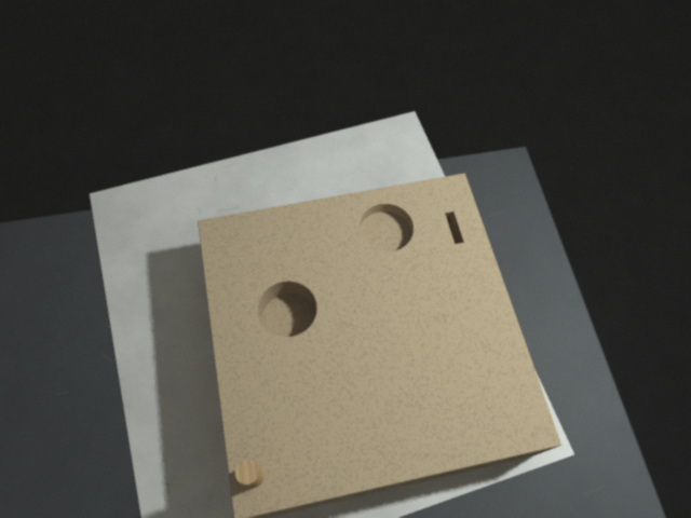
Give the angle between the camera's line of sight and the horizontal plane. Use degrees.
65 deg
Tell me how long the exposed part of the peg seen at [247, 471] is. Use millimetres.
29 mm
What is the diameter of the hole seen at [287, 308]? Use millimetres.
42 mm
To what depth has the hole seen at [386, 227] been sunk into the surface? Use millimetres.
12 mm
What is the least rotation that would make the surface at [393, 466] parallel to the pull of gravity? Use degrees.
90 deg
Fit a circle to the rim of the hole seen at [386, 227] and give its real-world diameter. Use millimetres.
41 mm
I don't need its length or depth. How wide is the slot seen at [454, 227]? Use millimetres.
7 mm
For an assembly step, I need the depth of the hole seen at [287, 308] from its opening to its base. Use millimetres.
24 mm
